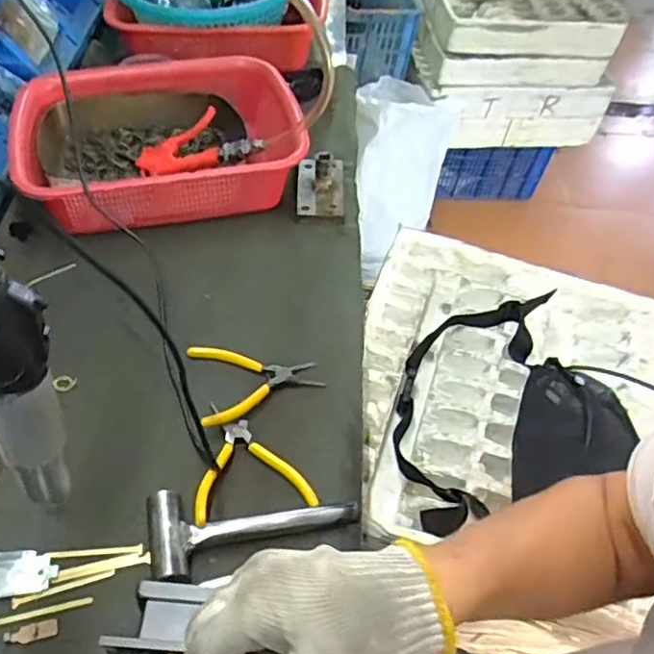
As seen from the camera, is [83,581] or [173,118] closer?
[83,581]

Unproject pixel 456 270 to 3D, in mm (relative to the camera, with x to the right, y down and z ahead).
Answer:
(195, -83, 987)

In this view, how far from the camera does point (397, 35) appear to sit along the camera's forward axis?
5.601 feet

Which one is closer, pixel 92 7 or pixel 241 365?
pixel 241 365

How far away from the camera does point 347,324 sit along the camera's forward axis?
0.715 m

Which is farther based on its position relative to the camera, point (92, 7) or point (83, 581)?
point (92, 7)

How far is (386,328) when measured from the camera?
2.802 feet

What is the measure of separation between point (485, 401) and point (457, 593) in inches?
19.19

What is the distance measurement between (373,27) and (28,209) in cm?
116.6

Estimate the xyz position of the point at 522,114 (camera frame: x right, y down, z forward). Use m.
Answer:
(0.573, -0.624, 1.973)

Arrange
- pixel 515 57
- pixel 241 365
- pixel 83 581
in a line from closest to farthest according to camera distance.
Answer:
pixel 83 581 → pixel 241 365 → pixel 515 57

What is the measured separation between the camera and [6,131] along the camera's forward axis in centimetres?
78.0

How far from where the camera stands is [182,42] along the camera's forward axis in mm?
986

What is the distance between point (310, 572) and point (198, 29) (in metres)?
0.908

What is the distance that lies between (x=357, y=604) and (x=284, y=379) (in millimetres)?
332

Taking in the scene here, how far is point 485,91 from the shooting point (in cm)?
188.3

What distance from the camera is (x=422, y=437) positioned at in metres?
0.764

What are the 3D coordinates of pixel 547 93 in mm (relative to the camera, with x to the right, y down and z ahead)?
(630, -670, 1937)

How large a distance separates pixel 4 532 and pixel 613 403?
2.280 ft

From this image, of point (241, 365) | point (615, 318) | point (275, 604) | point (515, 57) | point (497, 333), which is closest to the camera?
point (275, 604)

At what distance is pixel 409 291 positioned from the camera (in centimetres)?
92.1

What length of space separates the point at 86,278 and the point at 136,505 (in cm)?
28.6

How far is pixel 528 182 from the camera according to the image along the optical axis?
2.292m
